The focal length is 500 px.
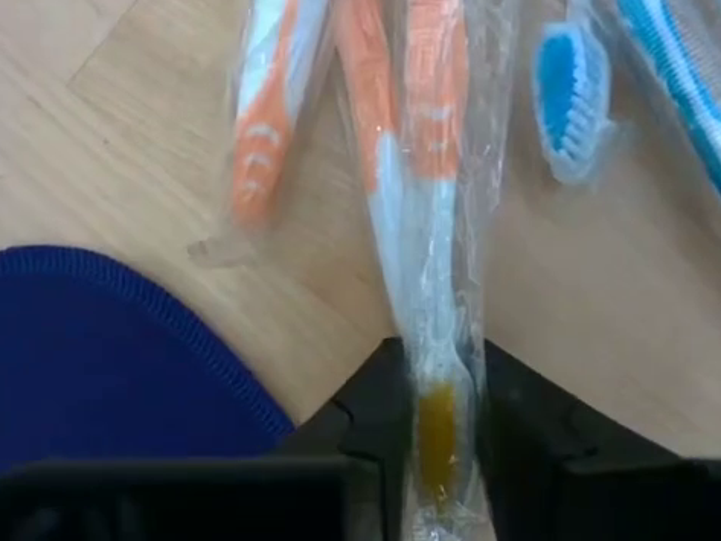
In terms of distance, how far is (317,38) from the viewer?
0.105 metres

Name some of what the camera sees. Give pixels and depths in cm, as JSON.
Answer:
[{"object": "wrapped orange toothbrush", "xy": [424, 233], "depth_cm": 9.6}]

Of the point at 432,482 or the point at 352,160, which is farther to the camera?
the point at 352,160

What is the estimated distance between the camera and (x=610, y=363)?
10.8 centimetres

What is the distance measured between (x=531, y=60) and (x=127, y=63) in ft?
0.301

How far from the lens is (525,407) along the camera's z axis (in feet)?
0.232

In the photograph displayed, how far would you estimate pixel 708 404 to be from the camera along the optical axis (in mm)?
106

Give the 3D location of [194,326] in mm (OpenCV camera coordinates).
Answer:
(-38, 13, 114)

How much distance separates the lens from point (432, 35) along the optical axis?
95 mm

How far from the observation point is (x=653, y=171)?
0.107 m

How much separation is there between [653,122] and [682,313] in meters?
0.043

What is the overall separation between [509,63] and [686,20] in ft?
0.114

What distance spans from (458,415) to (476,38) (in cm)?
7.6

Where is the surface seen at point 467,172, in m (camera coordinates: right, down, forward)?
(0.022, -0.020, 0.100)

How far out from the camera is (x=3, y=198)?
0.389 feet

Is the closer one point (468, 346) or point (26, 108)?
point (468, 346)

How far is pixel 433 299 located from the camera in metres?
0.094

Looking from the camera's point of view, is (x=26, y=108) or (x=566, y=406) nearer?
(x=566, y=406)
